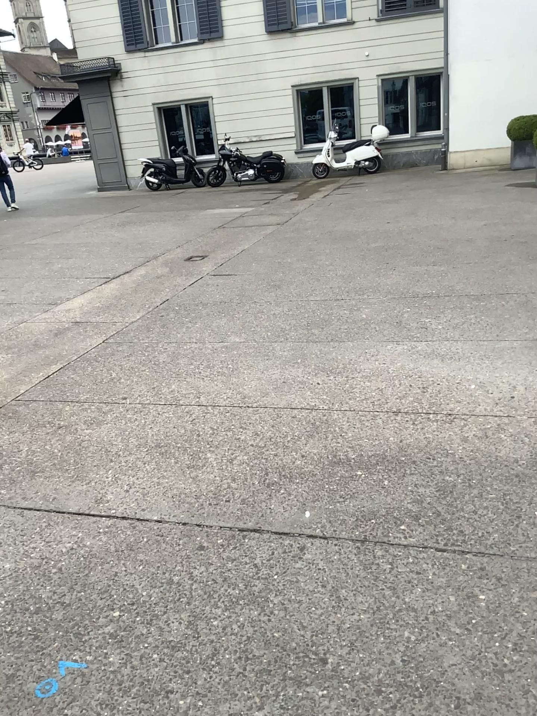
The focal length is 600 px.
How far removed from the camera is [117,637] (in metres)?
2.03

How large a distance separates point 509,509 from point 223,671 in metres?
1.27

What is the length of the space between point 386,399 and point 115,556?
68.3 inches

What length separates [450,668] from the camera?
5.74 feet

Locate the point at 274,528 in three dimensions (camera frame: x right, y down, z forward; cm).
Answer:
(3, 74, 245)

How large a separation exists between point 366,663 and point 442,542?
0.61m

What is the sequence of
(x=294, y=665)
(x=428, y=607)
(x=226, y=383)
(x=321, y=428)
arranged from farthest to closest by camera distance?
1. (x=226, y=383)
2. (x=321, y=428)
3. (x=428, y=607)
4. (x=294, y=665)

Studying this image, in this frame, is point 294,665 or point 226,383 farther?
point 226,383

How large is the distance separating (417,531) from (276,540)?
0.55 meters

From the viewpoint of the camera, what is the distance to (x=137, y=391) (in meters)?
3.96

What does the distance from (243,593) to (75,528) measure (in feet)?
2.98

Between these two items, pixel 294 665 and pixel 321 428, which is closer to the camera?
pixel 294 665

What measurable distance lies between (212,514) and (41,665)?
2.87 feet

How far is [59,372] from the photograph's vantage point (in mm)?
4465

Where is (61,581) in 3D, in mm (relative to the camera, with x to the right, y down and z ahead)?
(-802, 903, 2320)

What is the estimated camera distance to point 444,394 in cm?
340

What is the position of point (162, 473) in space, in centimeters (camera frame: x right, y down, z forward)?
(-52, 61, 297)

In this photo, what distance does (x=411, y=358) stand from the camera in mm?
3959

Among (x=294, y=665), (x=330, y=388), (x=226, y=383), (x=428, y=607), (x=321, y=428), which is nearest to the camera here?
(x=294, y=665)

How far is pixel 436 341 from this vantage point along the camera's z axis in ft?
13.7

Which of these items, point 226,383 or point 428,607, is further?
point 226,383

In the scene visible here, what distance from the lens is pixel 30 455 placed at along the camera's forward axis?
3311 mm

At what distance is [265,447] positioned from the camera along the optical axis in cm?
306
